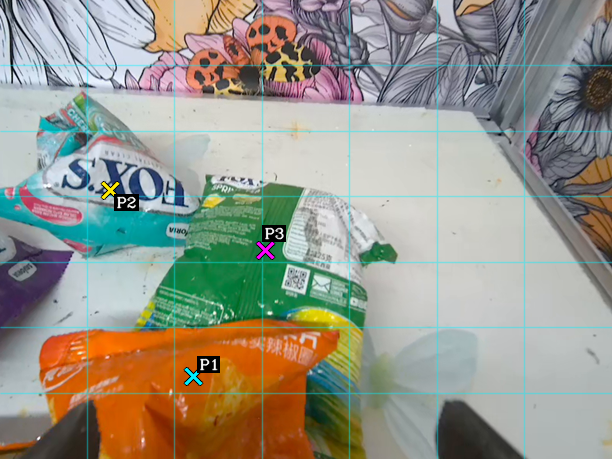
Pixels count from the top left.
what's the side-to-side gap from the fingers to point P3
Right 1 mm.

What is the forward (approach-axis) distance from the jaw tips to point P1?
Roughly 32 mm.

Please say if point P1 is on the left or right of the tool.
Left.

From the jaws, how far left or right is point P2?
Left 89 mm.

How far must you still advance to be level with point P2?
Roughly 143 mm.

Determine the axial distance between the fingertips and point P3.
Roughly 104 mm.

